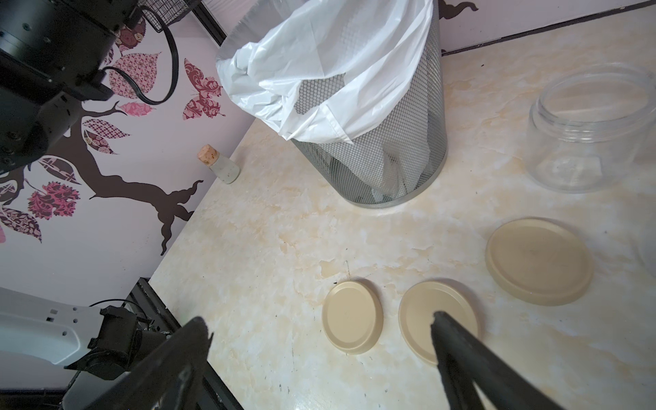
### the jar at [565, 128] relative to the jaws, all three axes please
Right: 9.4in, up: 1.7in, forward: 6.6in.

